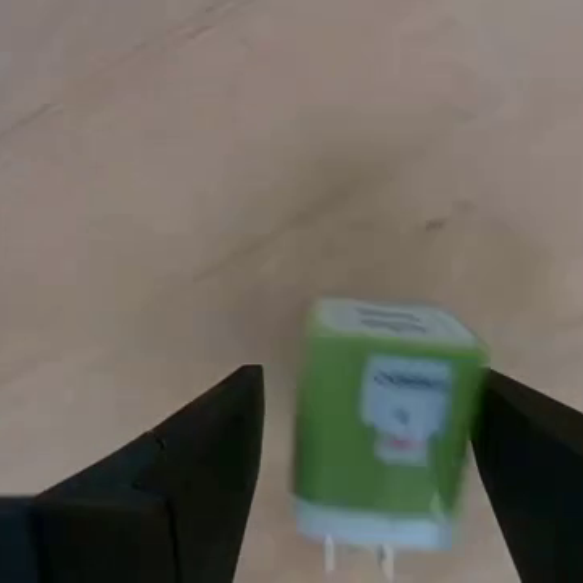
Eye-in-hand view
Find the left/right offset of the small green-and-white charger plug relative to the tips of the gripper. (in cm) Leave out the unit. Positive means right.
Answer:
0.3
